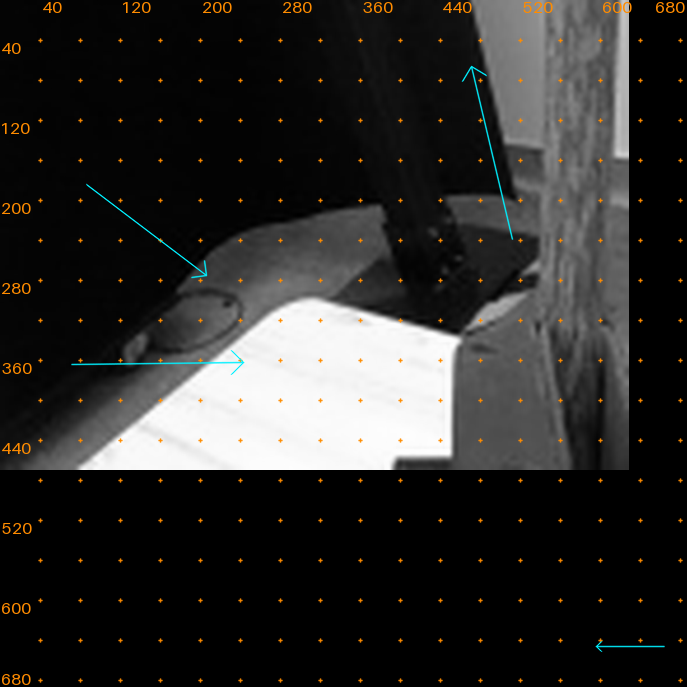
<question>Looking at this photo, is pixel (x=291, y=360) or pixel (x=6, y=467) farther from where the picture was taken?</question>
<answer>It would be pixel (x=6, y=467).</answer>
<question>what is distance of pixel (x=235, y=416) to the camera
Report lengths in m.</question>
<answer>0.59 meters, roughly.</answer>
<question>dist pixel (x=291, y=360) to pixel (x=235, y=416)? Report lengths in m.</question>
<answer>Best guess: 0.05 meters.</answer>
